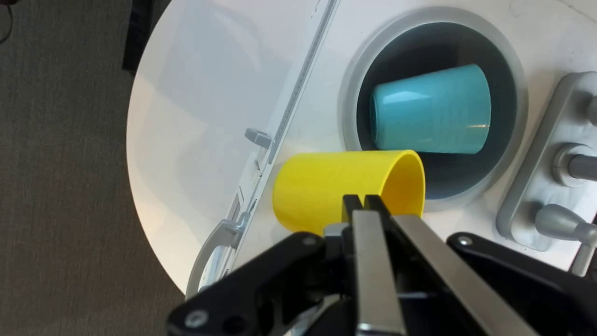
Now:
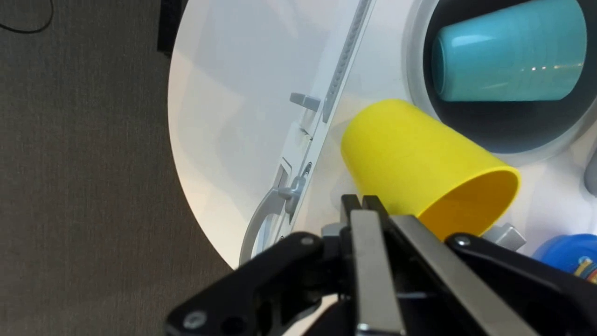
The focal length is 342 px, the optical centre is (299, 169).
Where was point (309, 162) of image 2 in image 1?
[256, 199]
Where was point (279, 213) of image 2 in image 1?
[227, 245]
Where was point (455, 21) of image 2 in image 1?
[388, 80]
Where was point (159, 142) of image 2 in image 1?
[119, 160]
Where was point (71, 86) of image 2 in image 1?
[26, 99]
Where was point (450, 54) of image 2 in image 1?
[381, 110]
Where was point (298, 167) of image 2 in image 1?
[247, 202]
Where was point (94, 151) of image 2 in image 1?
[47, 167]
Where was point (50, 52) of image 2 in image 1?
[6, 63]
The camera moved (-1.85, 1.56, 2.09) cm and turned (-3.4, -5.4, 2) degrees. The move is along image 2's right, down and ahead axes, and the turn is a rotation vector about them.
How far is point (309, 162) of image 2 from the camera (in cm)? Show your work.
Match in image 1: (256, 199)
Lens distortion: small
Corrected for the turn = (256, 199) rotated by (3.4, 5.4, -2) degrees = (289, 179)
Shift in x = 289 - 309 = -20 px
Pixels from centre = 289 - 299 = -10 px
Depth = (focal length × move right - pixels from centre × move ahead) / shift = (342 × (-1.85) - (-10) × 2.09) / (-20) = (-632.7 - (-20.9)) / (-20) = -611.8 / (-20) = 30.6 cm
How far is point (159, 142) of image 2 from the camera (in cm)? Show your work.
Match in image 1: (119, 160)
Lens distortion: small
Corrected for the turn = (119, 160) rotated by (3.4, 5.4, -2) degrees = (157, 146)
Shift in y = 146 - 142 = 4 px, too small to triangulate
Estimated depth ≈ 135.0 cm
